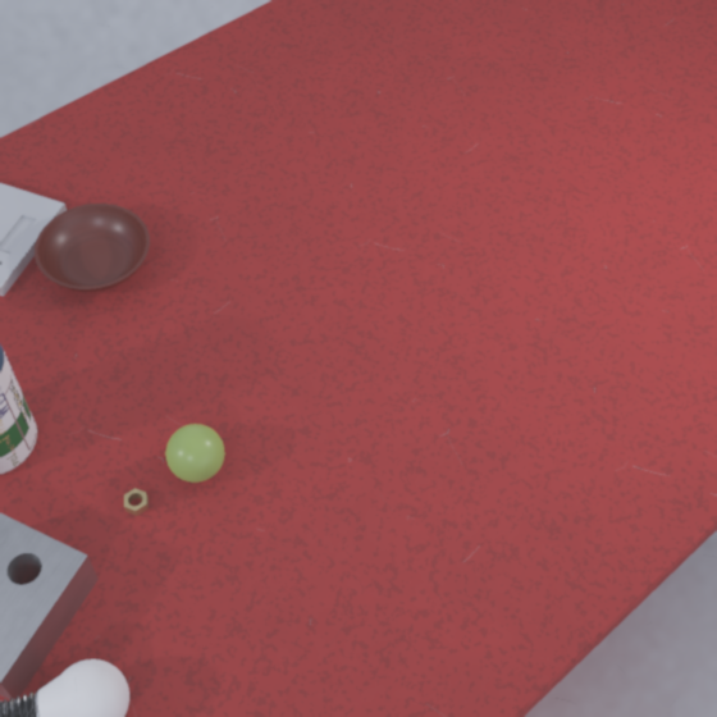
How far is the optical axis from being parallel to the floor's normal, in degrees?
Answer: roughly 35°
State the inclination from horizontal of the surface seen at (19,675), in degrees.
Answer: roughly 90°
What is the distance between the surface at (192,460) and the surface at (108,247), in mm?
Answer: roughly 252 millimeters
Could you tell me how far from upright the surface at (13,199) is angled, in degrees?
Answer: roughly 90°
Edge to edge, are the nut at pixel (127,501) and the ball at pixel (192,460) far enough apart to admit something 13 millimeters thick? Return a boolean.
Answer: true
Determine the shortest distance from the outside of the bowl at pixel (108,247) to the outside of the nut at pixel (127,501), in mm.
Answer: roughly 183 millimeters
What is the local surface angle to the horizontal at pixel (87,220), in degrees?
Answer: roughly 52°
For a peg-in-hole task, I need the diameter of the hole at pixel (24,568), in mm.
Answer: roughly 23 millimeters
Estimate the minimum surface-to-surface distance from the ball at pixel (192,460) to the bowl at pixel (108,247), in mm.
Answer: roughly 155 millimeters
